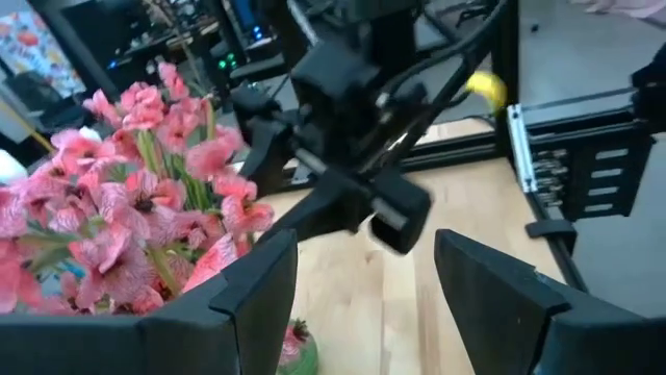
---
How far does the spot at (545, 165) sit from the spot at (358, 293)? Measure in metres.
0.458
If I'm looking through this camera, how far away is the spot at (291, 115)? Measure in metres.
0.269
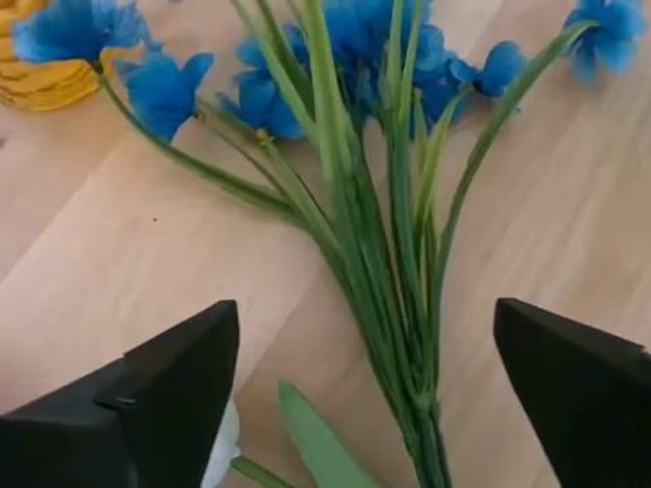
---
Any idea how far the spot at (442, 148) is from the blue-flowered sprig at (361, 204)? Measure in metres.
0.051
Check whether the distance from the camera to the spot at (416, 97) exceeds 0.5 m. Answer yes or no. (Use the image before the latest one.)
no
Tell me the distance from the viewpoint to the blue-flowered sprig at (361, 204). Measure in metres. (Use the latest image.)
0.130
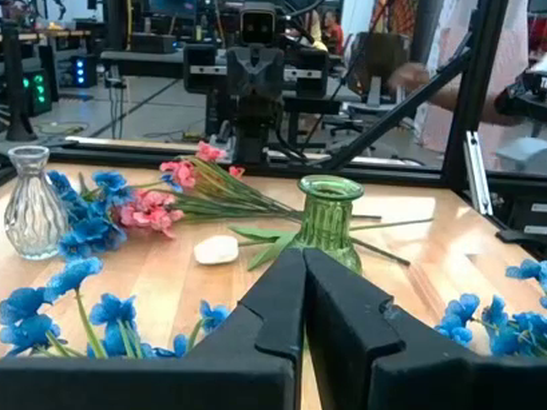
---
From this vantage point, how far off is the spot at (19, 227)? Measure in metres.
0.419
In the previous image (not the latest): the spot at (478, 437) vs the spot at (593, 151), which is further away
spot at (593, 151)
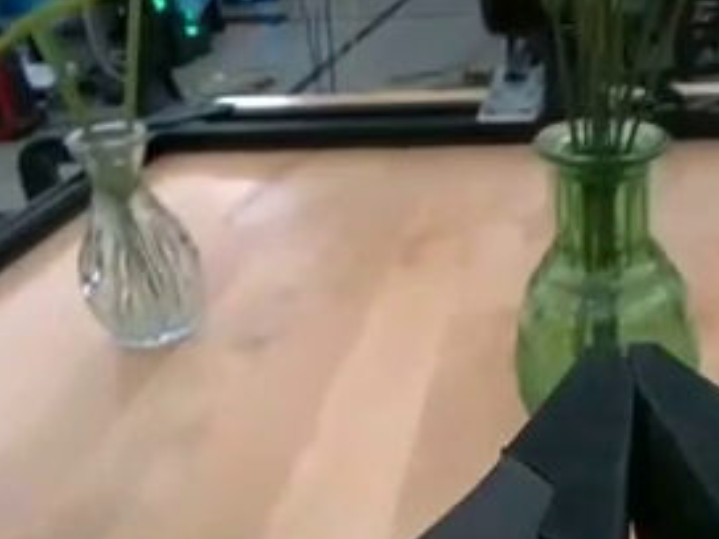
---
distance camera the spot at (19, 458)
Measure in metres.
0.418
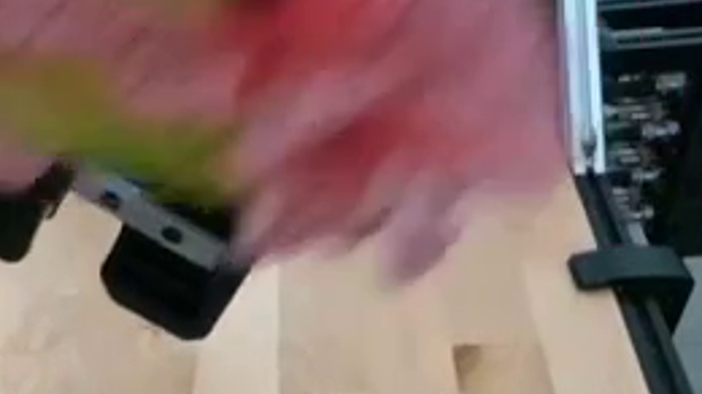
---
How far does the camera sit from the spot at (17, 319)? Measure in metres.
0.523
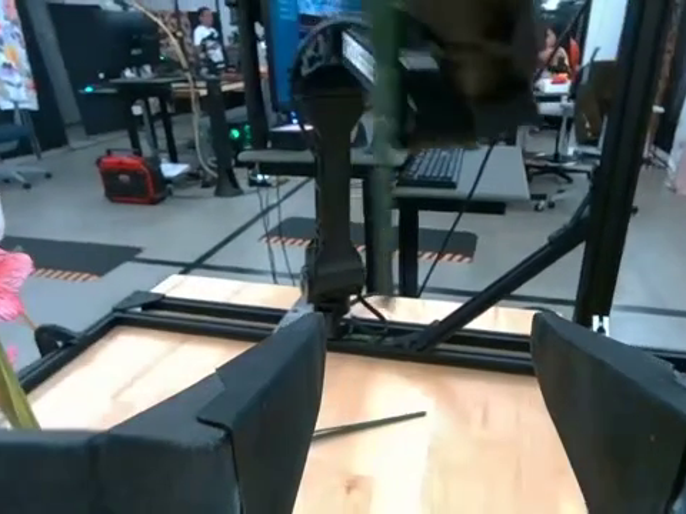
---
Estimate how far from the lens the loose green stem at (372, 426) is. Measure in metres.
0.567
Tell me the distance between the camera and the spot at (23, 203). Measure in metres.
4.525
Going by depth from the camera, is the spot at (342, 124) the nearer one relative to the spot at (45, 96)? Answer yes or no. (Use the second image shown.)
yes
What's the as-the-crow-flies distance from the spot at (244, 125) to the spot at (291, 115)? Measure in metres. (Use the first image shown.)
0.040
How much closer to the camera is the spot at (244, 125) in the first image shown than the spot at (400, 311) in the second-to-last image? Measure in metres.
0.248
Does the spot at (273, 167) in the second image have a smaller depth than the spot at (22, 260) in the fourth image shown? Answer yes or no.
yes
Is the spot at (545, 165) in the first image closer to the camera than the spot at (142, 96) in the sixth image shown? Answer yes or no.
yes
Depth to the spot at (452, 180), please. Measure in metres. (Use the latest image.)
1.278
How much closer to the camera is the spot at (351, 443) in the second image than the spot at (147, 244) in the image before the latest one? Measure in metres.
0.116
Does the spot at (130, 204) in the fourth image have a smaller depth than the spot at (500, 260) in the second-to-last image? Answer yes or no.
yes
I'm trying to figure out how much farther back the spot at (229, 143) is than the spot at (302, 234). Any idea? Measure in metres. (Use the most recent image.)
0.854
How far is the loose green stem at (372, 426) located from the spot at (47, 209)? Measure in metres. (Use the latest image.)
4.614
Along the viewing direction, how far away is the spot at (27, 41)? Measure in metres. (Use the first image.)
4.391
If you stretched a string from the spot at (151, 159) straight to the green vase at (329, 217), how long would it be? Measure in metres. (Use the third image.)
0.509
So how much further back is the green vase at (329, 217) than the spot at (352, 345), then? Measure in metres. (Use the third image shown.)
0.252
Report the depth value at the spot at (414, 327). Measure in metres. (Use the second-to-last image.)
0.510
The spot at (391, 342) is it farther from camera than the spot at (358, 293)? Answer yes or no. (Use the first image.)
no
